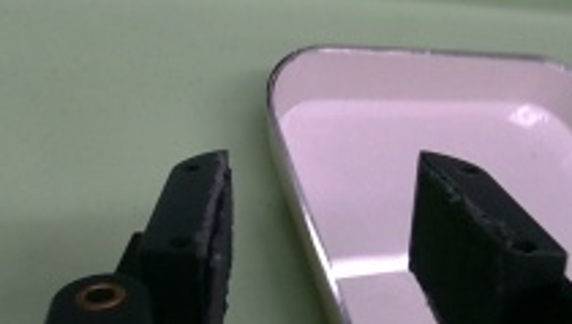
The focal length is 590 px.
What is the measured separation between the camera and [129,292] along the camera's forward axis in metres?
0.07

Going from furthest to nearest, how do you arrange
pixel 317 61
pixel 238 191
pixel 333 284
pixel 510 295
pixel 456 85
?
pixel 456 85 → pixel 317 61 → pixel 238 191 → pixel 333 284 → pixel 510 295

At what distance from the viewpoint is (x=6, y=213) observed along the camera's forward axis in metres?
0.14

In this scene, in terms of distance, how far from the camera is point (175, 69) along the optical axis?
0.19 metres

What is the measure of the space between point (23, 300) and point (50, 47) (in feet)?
0.27

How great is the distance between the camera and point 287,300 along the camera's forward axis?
15.5 centimetres

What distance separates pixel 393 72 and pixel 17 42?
12.5cm

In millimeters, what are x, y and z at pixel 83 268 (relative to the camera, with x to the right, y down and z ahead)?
(-49, 26, 142)

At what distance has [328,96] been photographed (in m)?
0.21

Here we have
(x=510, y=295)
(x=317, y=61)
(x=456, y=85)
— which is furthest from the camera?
(x=456, y=85)

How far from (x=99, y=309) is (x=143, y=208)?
9.4 cm

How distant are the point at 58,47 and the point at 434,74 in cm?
13.2

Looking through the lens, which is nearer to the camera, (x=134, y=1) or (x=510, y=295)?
(x=510, y=295)

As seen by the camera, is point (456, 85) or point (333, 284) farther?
point (456, 85)

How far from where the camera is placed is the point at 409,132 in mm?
213

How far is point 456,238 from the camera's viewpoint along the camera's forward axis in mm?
87

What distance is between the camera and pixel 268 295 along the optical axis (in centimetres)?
15.4

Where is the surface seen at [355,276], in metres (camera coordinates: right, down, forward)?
(0.020, 0.032, 0.167)

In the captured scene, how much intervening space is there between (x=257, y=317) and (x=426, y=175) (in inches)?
2.76

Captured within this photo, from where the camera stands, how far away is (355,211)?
18.2 cm

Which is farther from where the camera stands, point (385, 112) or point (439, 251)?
point (385, 112)

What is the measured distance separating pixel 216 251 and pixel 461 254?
0.115 feet

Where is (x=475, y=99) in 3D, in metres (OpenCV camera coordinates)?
(0.075, -0.025, 0.235)
